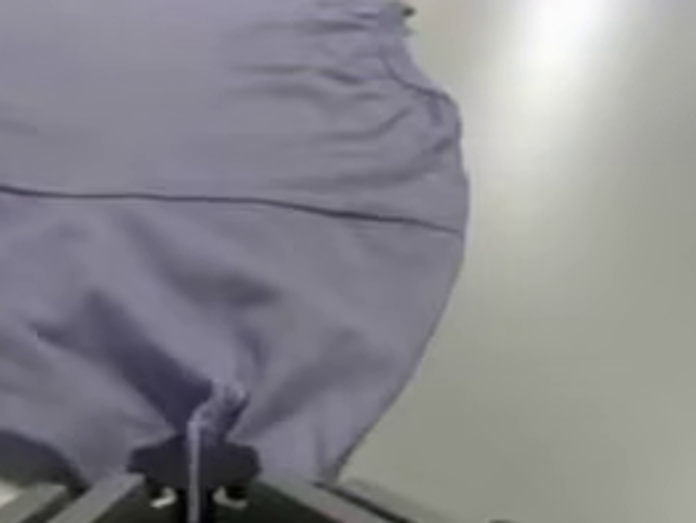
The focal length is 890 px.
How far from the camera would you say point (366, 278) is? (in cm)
That's 31.0 cm.
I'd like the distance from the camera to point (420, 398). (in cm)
The depth is 26.4 cm.
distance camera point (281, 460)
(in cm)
About 25.4 cm from the camera.
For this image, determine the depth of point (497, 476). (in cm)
Approximately 24.2 cm.
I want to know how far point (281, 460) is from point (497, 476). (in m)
The distance is about 0.060 m.
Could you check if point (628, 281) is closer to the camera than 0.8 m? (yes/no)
yes
